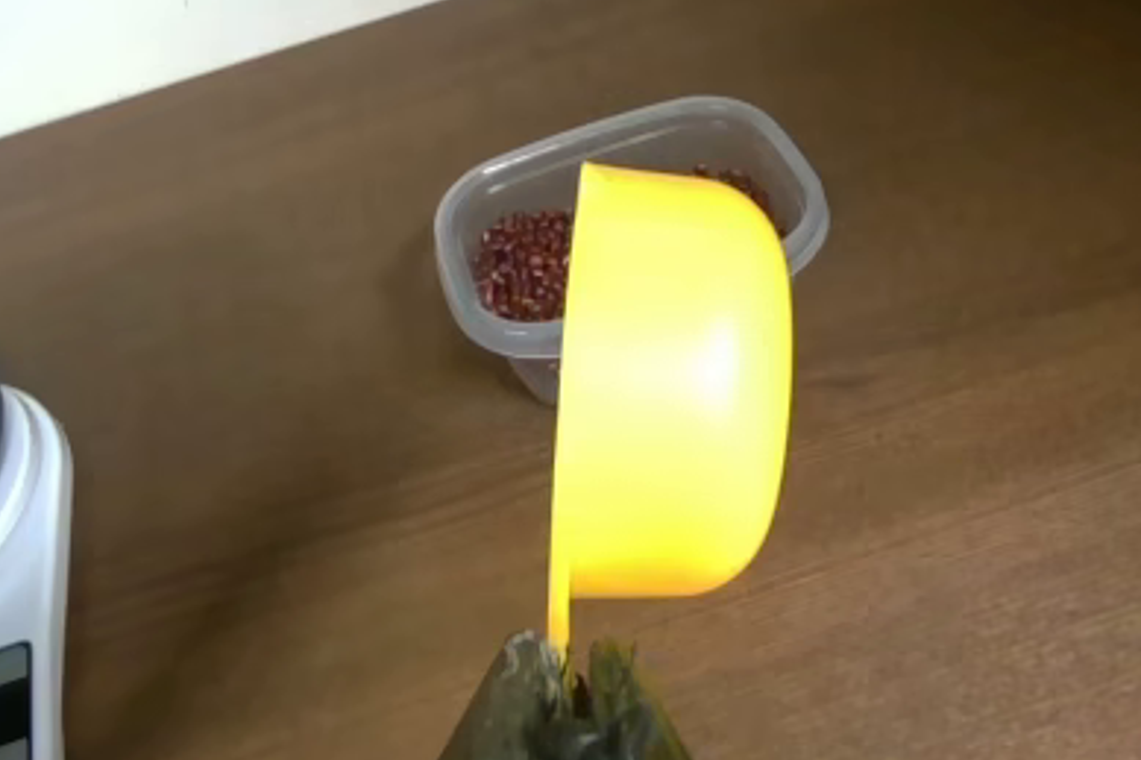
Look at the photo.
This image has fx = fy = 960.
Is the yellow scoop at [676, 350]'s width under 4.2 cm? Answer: yes
